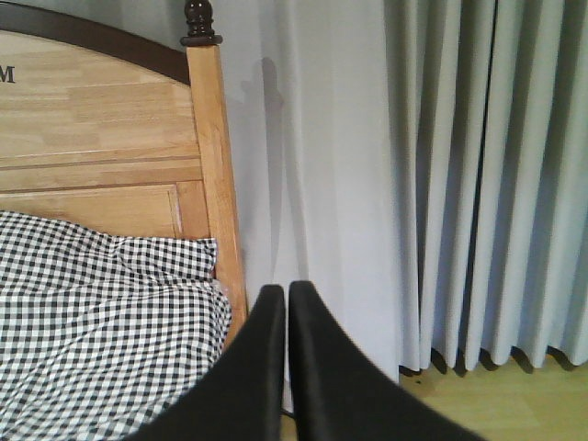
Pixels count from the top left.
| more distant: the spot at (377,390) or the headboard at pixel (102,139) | the headboard at pixel (102,139) |
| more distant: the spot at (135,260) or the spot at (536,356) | the spot at (536,356) |
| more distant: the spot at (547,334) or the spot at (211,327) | the spot at (547,334) |
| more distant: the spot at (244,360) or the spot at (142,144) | the spot at (142,144) |
